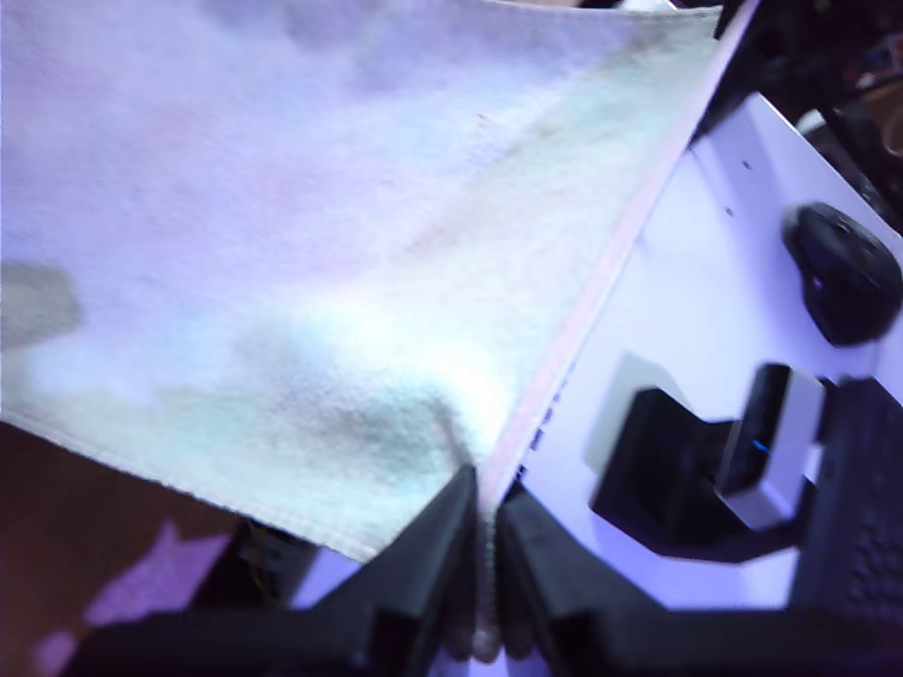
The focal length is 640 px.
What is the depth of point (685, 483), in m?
0.371
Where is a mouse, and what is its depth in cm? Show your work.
Pixel: (845, 270)
Edge pixels: (826, 205), (870, 340)
Apparent span = sqrt((870 - 826)^2 + (340 - 205)^2) = 142 px
Real span: about 11.4 cm
Distance from the camera = focal length * real span / apparent span = 640 * 11.4 / 142 = 51.4 cm
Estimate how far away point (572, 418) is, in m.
0.377
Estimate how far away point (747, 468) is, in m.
0.284
